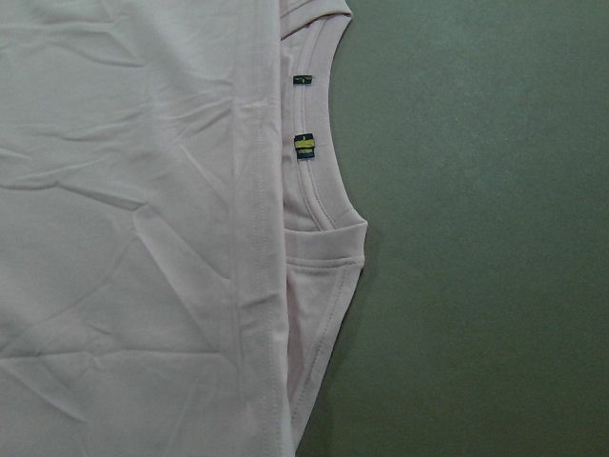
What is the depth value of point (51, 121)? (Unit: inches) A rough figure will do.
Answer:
13 inches
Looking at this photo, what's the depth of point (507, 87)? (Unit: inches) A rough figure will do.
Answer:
10 inches
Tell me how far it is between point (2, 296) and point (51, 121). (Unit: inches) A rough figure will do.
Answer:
5 inches
